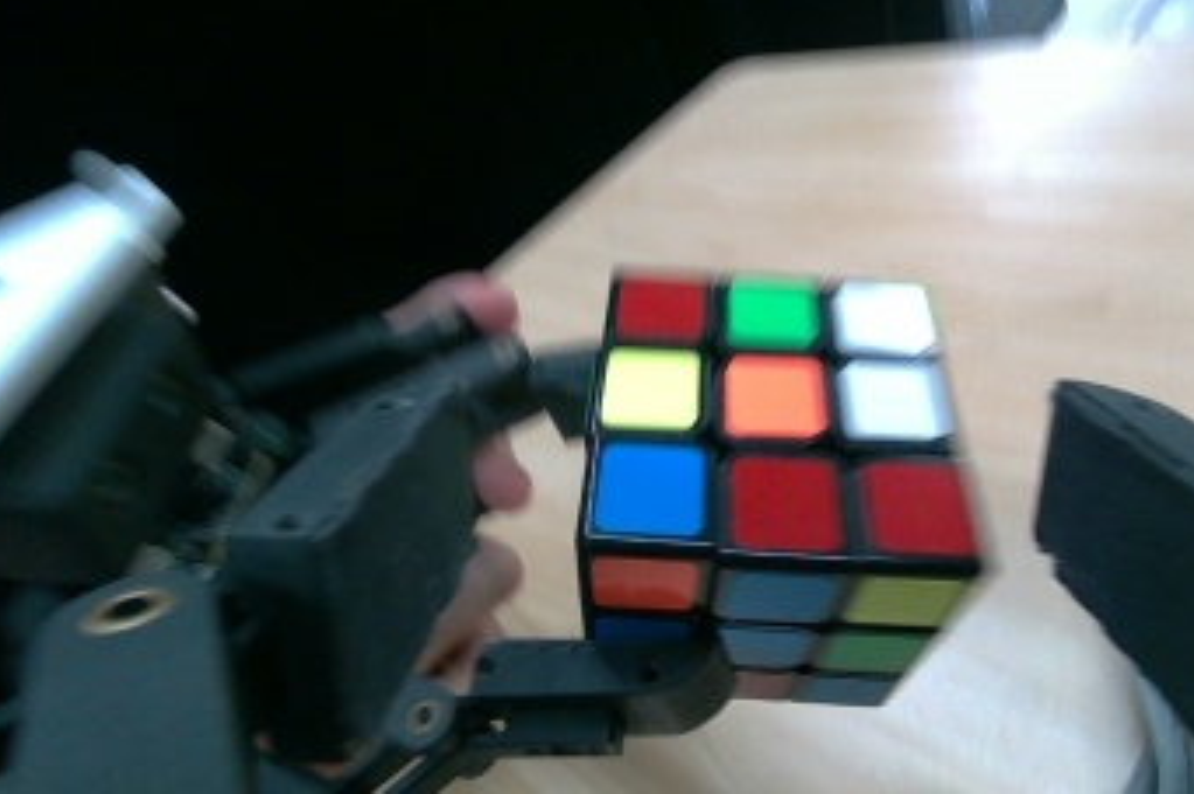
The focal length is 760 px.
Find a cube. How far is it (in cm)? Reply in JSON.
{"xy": [768, 480], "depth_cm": 10.6}
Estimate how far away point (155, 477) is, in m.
0.135
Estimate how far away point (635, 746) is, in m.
0.242
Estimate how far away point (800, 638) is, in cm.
11.7
